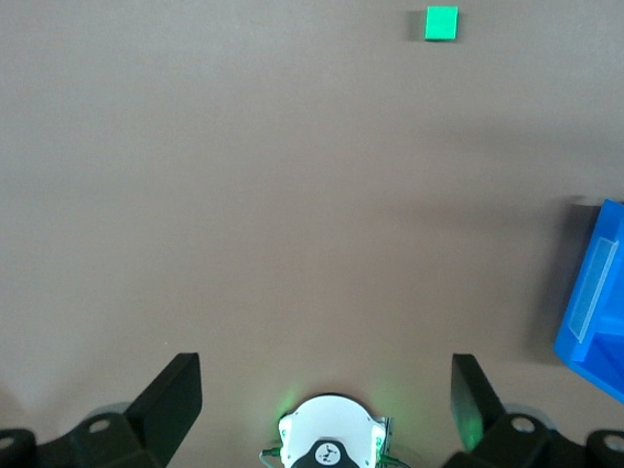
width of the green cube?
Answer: 0.036 m
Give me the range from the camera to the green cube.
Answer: 0.506 m
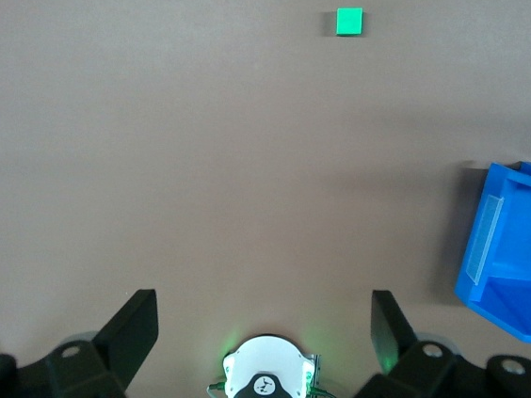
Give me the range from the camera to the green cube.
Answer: 0.534 m
